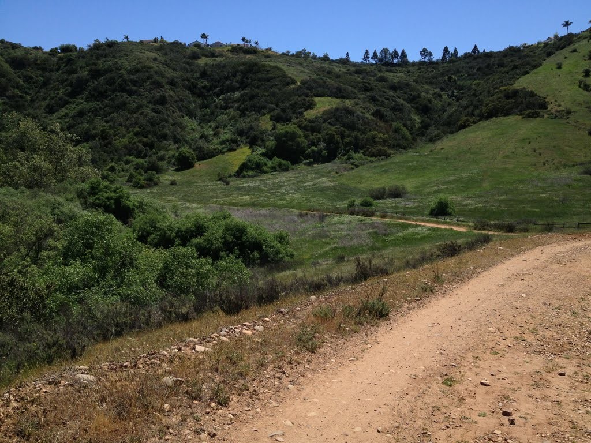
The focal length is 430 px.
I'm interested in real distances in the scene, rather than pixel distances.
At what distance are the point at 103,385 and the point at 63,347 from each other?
305 cm

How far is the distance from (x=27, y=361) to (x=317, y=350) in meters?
5.65

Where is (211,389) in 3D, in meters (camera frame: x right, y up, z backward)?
(-1.26, -2.52, -6.37)

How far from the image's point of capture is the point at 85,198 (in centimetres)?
3089

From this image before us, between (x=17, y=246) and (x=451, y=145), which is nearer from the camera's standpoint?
(x=17, y=246)

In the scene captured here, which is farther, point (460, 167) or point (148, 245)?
point (460, 167)

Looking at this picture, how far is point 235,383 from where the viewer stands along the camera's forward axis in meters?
6.61

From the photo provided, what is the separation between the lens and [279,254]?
25578mm

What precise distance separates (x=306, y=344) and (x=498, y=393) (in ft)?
10.9

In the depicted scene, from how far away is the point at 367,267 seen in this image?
1598 cm

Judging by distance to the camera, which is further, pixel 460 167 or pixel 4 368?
pixel 460 167

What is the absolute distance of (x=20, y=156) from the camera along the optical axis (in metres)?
34.2

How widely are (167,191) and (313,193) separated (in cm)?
2499

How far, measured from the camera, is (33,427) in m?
5.26

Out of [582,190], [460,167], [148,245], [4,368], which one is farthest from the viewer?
[460,167]

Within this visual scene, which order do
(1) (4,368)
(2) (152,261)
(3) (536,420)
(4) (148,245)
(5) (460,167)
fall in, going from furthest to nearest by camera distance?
(5) (460,167)
(4) (148,245)
(2) (152,261)
(1) (4,368)
(3) (536,420)

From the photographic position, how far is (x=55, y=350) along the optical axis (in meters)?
8.52

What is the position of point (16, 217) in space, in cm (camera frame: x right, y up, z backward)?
(-1322, 18, -2019)

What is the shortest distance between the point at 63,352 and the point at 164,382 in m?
3.46

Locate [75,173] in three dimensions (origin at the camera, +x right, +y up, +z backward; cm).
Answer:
(-1922, 416, -3719)

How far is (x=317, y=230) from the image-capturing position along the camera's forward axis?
3391cm

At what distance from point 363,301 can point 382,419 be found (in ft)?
15.7

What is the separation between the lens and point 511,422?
18.5ft
